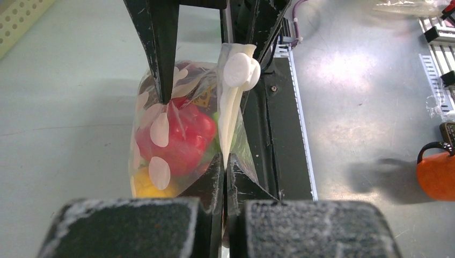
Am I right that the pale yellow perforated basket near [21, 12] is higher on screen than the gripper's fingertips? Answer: Yes.
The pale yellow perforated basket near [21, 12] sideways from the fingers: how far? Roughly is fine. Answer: Left: 30 cm.
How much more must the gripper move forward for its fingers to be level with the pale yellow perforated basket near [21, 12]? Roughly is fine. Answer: ~27 cm.
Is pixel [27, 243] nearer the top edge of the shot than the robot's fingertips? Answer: No.
